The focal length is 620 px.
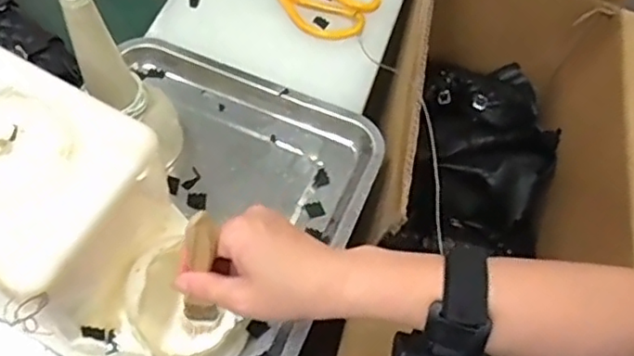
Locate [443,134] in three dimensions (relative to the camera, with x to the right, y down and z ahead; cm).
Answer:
(20.6, -7.1, 100.9)

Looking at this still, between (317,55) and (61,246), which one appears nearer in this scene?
(61,246)

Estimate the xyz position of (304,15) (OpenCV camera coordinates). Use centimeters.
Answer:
(-1.4, -17.8, 66.8)

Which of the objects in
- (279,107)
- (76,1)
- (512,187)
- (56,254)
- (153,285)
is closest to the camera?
(56,254)

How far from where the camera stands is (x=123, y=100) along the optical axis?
50.5 centimetres

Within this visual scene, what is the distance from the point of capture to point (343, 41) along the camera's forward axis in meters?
0.653

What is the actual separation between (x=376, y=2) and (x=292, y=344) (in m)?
0.386

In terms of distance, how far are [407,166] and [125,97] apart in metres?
0.245

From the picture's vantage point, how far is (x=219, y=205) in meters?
0.548

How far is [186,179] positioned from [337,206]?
0.462ft

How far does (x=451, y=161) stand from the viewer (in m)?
0.999

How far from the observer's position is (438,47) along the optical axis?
3.416 feet

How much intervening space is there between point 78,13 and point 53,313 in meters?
0.210

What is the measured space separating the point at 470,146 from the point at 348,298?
678 mm

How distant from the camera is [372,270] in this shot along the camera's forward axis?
14.89 inches

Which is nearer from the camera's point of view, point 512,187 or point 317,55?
point 317,55

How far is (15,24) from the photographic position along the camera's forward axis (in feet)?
2.143

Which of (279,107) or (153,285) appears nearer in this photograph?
(153,285)

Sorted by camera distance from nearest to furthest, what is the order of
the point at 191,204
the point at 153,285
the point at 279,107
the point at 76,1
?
the point at 76,1 → the point at 153,285 → the point at 191,204 → the point at 279,107

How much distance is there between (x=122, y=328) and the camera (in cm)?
44.3

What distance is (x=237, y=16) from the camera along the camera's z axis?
0.672 metres

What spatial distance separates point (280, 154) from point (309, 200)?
0.178ft

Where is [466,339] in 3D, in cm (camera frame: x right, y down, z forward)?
(8.5, 9.2, 35.7)
